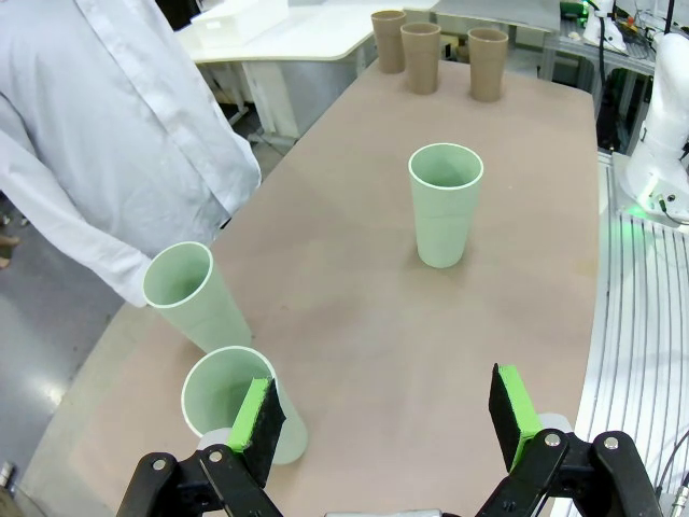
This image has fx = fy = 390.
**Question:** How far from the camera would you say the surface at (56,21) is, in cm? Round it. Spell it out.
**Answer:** forty centimetres

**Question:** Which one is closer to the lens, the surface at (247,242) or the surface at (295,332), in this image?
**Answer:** the surface at (295,332)

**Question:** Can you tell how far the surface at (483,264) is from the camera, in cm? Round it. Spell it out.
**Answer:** fifty-four centimetres

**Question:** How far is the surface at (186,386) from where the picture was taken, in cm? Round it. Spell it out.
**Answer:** thirty-one centimetres

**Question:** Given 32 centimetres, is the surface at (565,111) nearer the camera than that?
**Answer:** no

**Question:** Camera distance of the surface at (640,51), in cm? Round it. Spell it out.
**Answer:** one hundred thirty-nine centimetres

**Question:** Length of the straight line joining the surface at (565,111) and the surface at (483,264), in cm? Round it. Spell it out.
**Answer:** fifty-two centimetres

